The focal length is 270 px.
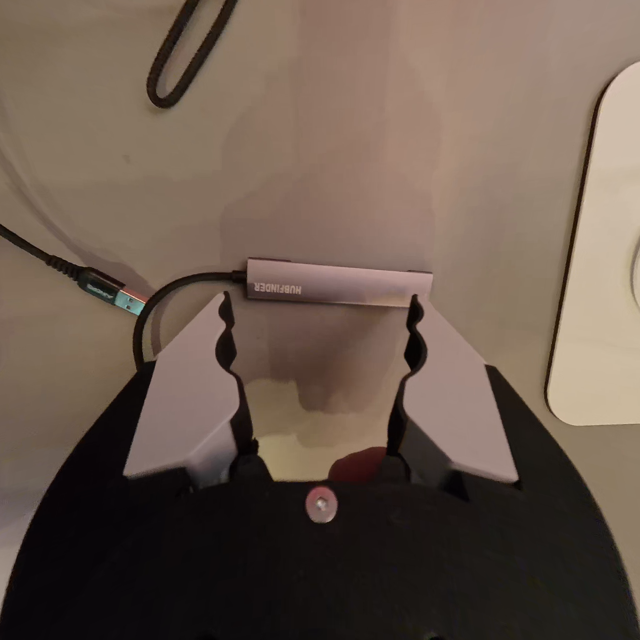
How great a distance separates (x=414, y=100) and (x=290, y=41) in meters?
0.070

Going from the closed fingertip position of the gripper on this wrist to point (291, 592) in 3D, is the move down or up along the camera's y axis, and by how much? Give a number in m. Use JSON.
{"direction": "down", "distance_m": 0.055}

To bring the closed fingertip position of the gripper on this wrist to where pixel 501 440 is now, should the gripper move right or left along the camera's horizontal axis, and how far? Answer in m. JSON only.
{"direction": "right", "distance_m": 0.044}

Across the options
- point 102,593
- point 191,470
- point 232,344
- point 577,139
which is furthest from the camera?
point 577,139

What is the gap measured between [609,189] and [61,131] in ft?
0.998

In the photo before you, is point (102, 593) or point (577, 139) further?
point (577, 139)

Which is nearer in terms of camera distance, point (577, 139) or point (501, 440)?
point (501, 440)

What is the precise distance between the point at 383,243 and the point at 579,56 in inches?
6.05

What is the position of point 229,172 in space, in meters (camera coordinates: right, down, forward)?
(-0.048, -0.078, 0.141)

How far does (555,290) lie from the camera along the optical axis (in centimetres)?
17.6

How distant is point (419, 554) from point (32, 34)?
0.236m

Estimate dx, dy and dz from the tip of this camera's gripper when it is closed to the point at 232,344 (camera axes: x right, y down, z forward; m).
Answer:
(-0.035, 0.024, -0.048)

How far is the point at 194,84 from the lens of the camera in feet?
0.438

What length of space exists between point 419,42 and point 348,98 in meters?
0.048

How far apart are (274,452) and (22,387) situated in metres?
0.142

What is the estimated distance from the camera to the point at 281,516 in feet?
0.157

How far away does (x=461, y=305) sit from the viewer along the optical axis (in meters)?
0.170

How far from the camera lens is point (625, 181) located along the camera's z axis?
0.543ft

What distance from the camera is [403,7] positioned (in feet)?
0.455

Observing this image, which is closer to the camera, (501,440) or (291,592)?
(291,592)

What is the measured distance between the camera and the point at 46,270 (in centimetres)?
13.8

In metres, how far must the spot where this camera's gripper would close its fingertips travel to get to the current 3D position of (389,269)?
0.045

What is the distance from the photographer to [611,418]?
19.4 centimetres

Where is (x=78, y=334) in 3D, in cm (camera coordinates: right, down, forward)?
(-13.0, 0.8, 14.5)

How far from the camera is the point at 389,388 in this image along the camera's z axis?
0.568 ft

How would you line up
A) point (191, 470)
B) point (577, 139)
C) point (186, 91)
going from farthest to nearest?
point (577, 139) → point (186, 91) → point (191, 470)

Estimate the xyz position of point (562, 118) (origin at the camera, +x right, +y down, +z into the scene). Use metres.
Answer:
(0.142, -0.119, 0.158)
